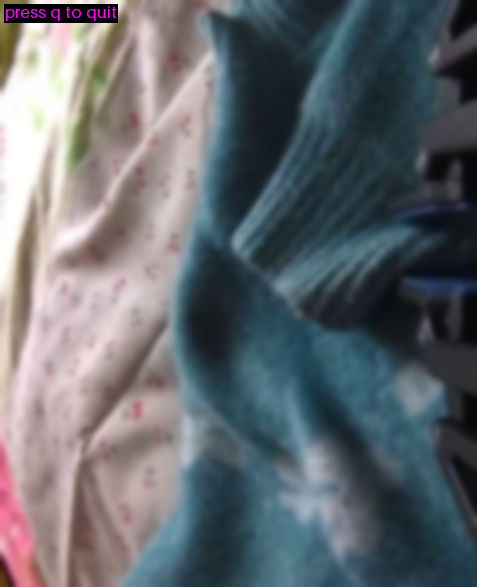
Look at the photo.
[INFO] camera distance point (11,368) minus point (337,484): 324 mm
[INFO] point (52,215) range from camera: 425 mm
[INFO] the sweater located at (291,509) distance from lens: 189 mm
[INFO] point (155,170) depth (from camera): 286 mm
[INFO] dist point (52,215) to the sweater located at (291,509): 345 mm
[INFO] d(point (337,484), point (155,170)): 211 mm
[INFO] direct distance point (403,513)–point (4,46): 1658 mm
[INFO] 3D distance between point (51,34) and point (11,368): 453 mm
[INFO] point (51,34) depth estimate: 578 mm
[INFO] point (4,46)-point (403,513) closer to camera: Point (403,513)
